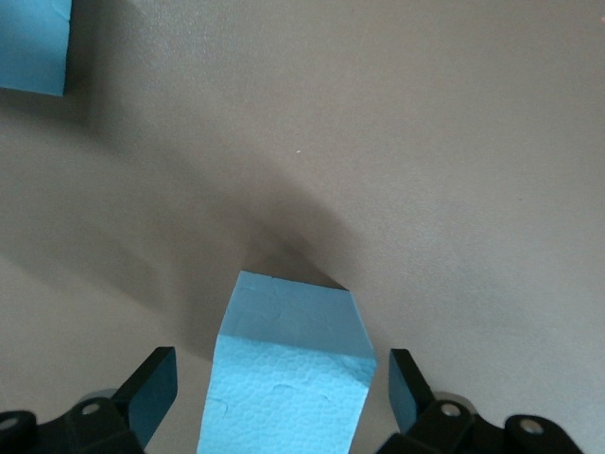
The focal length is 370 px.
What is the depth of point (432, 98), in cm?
16.9
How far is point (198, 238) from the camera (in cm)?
18.1
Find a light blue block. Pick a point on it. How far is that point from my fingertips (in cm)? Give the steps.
Where the fingertips would meet: pixel (282, 369), depth ≈ 16.4 cm
Light blue block: pixel (295, 364), depth ≈ 13.0 cm
Forward = object depth - fingertip depth = 13.0 - 16.4 = -3.4 cm
Right of the fingertips ≈ 0.7 cm
Down from the fingertips ≈ -1.5 cm
Straight-line distance = √(forward² + right² + down²) = √((-3.4)² + 0.7² + (-1.5)²) = 3.8 cm
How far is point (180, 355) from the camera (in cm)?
19.8
